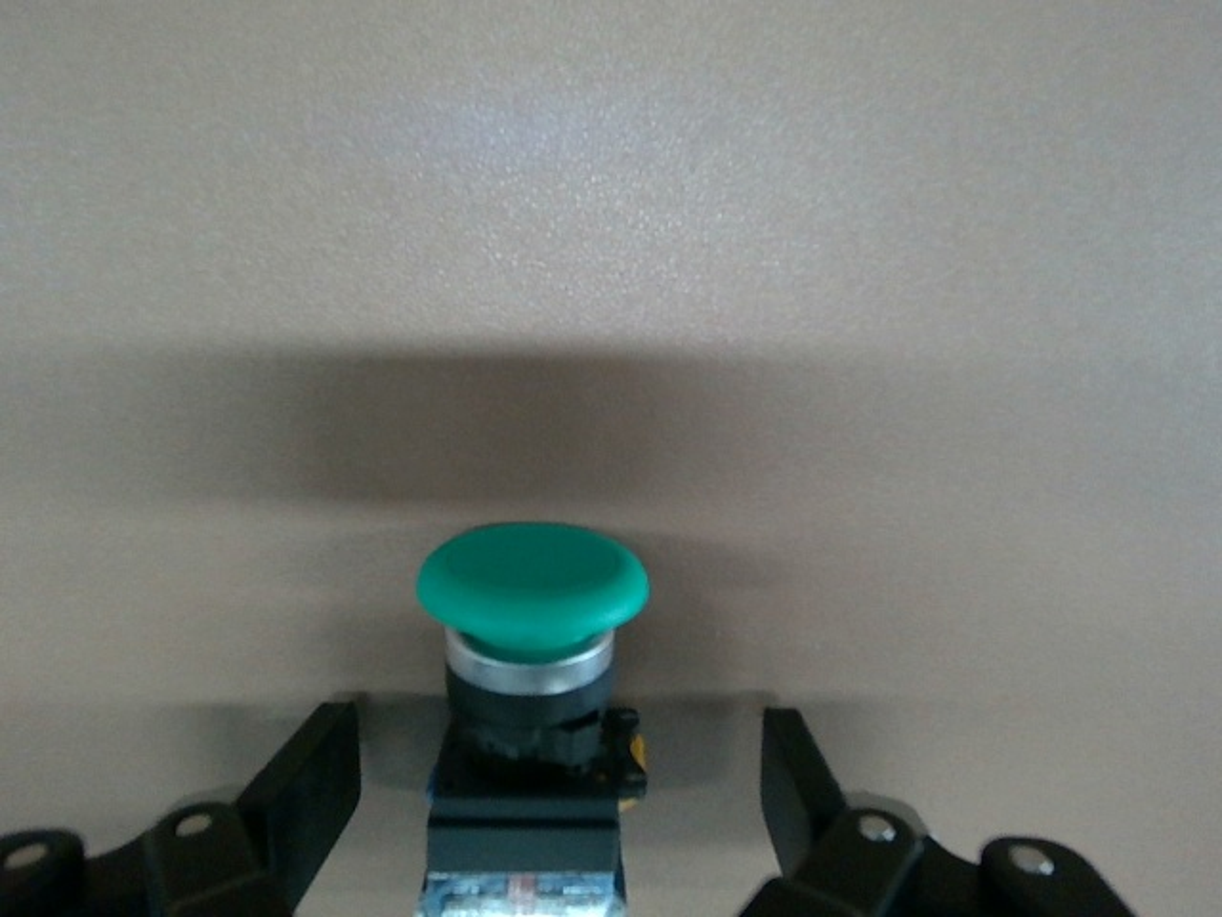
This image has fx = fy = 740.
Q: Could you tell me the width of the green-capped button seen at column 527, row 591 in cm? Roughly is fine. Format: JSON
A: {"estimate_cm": 4}
